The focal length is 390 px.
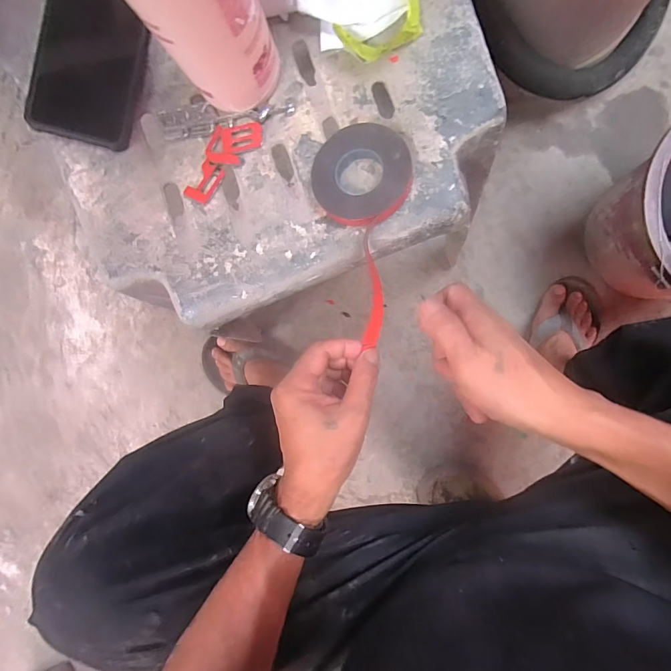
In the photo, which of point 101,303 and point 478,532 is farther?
point 101,303

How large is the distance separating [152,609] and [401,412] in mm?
506

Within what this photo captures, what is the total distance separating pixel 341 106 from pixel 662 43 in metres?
0.670

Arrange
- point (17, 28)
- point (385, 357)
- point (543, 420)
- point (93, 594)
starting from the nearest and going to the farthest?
point (543, 420) → point (93, 594) → point (17, 28) → point (385, 357)

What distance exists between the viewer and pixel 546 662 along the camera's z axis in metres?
0.227

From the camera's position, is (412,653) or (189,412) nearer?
(412,653)

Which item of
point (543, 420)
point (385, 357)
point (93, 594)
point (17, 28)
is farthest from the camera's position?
point (385, 357)

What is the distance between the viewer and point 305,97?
351 millimetres

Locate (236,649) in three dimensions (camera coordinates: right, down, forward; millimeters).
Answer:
(-70, 222, 276)

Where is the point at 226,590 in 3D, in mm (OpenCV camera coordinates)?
(-81, 191, 292)

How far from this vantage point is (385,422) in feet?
2.392

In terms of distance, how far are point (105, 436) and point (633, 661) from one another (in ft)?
2.742

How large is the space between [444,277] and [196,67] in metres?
0.517

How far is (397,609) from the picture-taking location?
30.4 cm

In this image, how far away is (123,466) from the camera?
395 mm

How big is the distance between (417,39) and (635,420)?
0.325 meters

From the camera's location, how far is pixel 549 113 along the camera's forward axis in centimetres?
66.9

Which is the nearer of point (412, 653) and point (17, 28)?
point (412, 653)

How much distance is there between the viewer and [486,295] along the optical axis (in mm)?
698

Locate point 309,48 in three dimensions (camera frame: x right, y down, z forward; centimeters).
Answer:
(-2.4, -26.0, 35.4)

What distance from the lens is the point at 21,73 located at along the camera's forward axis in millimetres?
338

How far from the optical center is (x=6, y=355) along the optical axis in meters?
0.793

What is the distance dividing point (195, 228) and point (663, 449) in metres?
0.376
